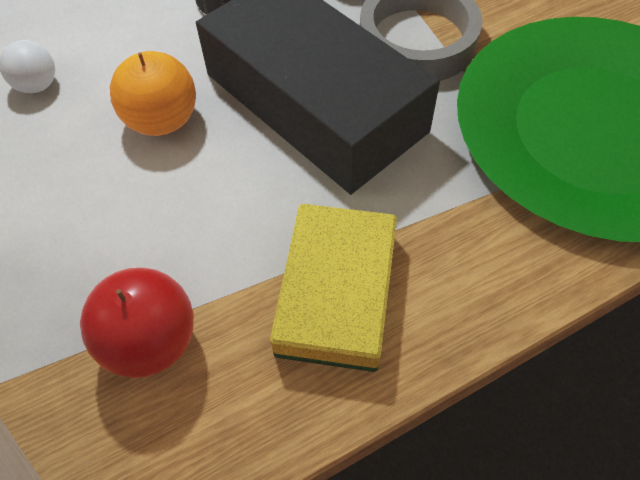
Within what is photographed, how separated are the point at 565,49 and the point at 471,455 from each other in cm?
64.0

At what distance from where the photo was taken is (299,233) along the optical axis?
400 mm

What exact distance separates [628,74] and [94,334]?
17.06 inches

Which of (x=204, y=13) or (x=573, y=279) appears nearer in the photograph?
(x=573, y=279)

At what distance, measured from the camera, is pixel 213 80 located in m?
0.507

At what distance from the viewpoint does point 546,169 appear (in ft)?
1.472

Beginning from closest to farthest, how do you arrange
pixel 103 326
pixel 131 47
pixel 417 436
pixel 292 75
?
pixel 103 326, pixel 292 75, pixel 131 47, pixel 417 436

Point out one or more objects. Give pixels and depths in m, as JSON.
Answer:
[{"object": "box", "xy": [320, 83], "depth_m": 0.428}, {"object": "ball", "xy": [27, 66], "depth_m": 0.473}]

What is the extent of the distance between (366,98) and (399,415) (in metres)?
0.204

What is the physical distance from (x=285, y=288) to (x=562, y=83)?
28.1cm

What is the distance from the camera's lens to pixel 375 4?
51.4cm

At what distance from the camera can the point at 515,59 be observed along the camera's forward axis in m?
0.496

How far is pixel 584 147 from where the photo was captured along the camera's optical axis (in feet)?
1.504

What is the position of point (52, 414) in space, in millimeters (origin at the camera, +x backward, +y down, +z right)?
(-369, 102, -156)

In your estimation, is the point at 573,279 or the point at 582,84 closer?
the point at 573,279

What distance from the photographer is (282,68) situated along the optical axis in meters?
0.436

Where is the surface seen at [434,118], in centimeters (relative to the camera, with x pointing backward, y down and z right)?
(-48.1, -9.2, 8.7)

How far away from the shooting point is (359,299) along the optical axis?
0.375m
